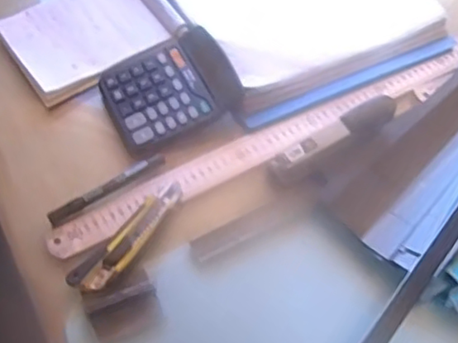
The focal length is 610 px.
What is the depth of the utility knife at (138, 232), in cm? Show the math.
Edges: (177, 183), (86, 294)
Physical span across the line of sight ≈ 14.7 cm
Span in pixels = √((177 - 86)² + (294 - 183)²) = 144 px
Depth = focal length · physical span / span in pixels = 610 · 14.7 / 144 = 62.3 cm
